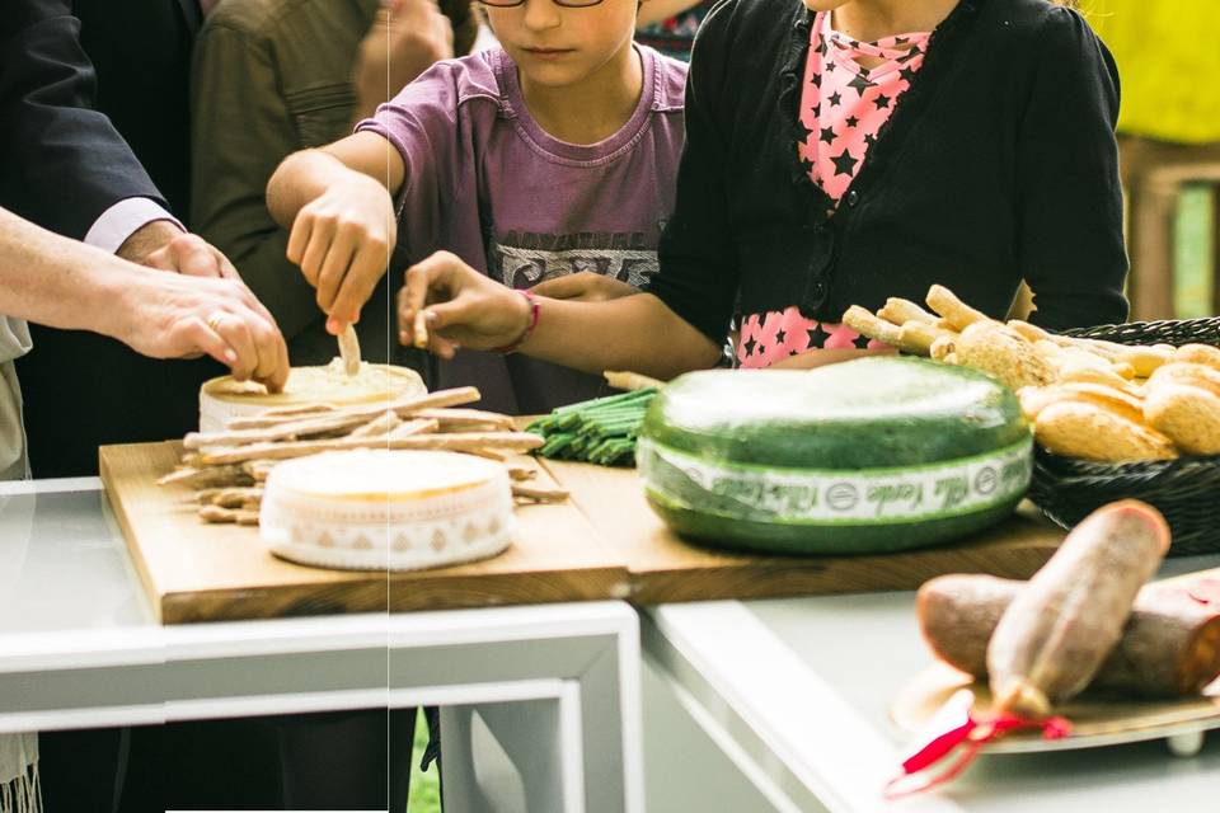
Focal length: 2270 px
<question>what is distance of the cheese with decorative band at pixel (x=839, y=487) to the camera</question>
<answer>1.31 m</answer>
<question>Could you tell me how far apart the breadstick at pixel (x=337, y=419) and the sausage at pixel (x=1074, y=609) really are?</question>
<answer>0.56 m</answer>
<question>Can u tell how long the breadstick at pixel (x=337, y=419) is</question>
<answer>0.19 m</answer>
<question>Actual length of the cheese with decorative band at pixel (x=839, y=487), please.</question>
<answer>0.22 m</answer>
